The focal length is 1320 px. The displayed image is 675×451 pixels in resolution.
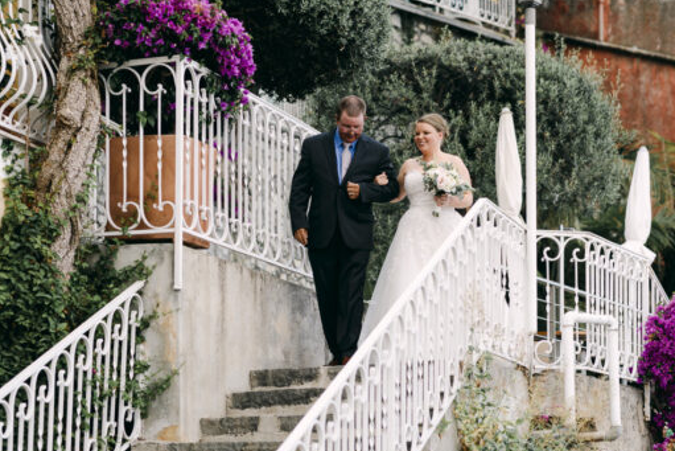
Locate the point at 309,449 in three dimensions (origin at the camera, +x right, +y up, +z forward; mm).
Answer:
(-137, -1104, 6527)

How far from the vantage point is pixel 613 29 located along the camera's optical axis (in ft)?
69.7

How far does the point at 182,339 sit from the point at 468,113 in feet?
27.9

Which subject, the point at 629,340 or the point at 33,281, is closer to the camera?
the point at 33,281

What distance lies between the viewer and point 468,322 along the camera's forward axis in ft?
27.3

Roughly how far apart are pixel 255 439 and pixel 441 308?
139 centimetres

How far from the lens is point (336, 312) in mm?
8846

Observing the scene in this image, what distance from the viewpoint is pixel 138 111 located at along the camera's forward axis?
9108mm

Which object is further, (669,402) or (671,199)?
(671,199)

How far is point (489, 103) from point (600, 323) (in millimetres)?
6644

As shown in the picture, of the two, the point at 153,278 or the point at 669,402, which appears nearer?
the point at 153,278

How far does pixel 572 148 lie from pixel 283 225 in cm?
720

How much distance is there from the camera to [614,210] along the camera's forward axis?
57.8 ft

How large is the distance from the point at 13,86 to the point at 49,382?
7.57ft

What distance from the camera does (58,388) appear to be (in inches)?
314

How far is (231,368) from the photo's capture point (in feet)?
29.0

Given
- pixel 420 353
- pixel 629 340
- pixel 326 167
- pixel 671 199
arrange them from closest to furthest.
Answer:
pixel 420 353 → pixel 326 167 → pixel 629 340 → pixel 671 199

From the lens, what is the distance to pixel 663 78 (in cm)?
2059

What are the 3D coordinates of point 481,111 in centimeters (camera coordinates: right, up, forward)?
(173, 137, 1583)

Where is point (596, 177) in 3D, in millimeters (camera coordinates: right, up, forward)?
(3192, 587, 16283)

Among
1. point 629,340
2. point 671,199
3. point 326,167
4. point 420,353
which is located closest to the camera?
point 420,353

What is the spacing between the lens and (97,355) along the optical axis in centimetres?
797

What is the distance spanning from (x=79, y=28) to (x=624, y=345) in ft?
17.2
